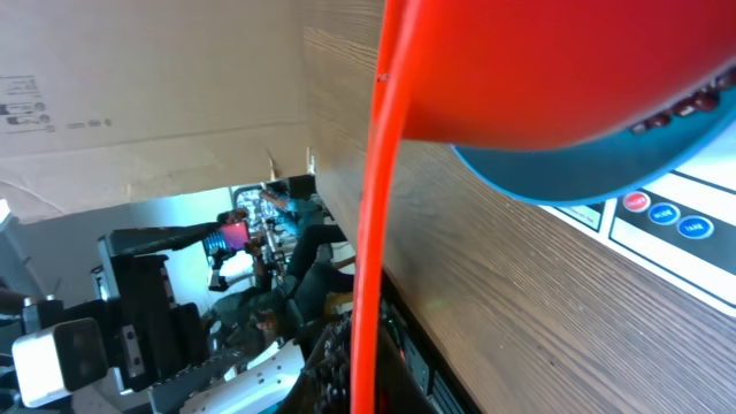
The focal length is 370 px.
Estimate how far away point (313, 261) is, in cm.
244.3
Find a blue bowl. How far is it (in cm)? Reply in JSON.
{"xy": [581, 174], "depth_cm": 15.6}
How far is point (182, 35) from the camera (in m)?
0.76
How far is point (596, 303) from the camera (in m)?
0.26
